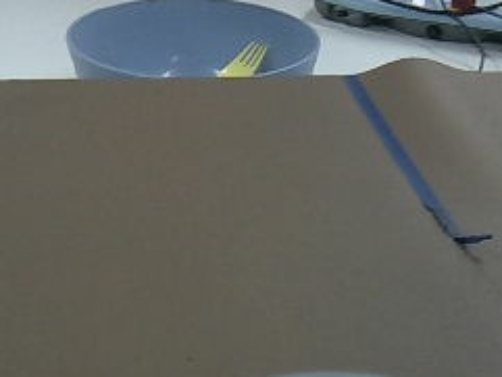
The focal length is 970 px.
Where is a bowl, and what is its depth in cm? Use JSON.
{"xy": [153, 38], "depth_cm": 80.6}
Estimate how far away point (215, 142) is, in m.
0.576
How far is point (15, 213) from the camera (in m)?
0.495
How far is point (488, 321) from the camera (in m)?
0.432
